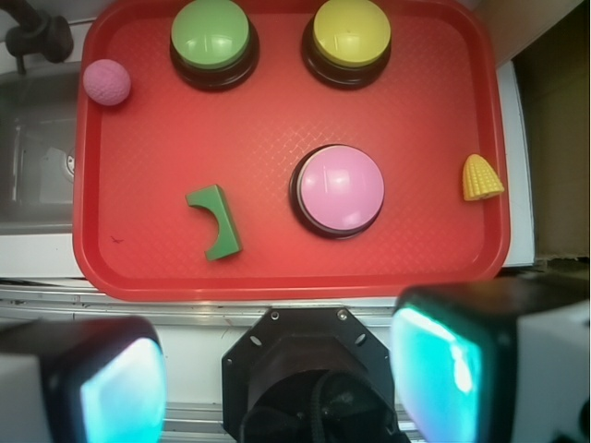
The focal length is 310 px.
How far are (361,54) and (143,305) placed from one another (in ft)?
0.981

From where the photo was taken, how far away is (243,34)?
26.2cm

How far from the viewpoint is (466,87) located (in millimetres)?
295

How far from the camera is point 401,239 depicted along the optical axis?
0.284m

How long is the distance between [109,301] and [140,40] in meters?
0.254

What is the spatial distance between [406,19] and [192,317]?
362 mm

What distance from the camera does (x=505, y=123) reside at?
0.965ft

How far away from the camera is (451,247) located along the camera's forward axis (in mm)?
286

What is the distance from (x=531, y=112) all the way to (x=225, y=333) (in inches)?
14.85

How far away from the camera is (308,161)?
25.8cm

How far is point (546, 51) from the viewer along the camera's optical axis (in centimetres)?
26.3

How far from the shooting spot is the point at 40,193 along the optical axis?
0.280 metres

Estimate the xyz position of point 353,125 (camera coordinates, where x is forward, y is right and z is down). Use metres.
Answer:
(0.288, 0.069, -0.095)

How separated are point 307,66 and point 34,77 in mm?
279

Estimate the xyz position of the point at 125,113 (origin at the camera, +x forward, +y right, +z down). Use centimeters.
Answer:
(28.1, -14.8, -10.6)

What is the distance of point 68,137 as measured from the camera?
28.4 cm

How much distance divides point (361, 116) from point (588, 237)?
23.5 cm

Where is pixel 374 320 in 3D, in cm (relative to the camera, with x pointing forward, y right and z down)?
(27.8, 8.6, 8.7)
